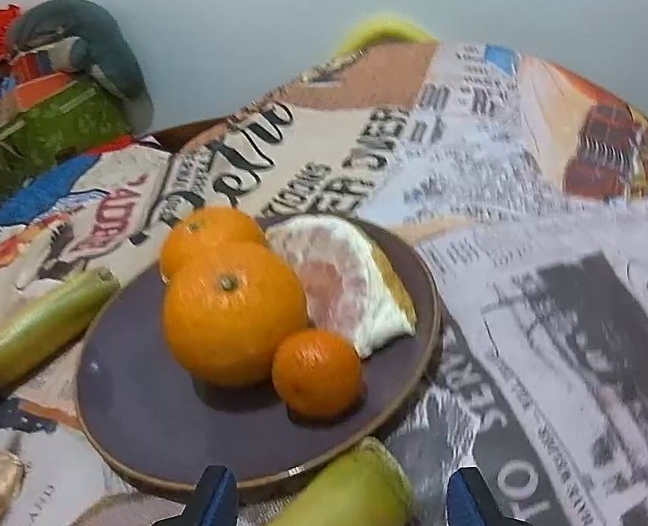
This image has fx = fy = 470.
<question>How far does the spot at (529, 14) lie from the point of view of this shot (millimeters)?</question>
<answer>1170</answer>
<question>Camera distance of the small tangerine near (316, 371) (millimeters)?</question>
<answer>179</answer>
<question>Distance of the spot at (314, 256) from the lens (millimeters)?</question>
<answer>259</answer>
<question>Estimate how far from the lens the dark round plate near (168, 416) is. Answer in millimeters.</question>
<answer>211</answer>
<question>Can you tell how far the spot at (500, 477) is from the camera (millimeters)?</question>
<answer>155</answer>
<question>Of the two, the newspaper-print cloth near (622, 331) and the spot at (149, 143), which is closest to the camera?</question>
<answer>newspaper-print cloth near (622, 331)</answer>
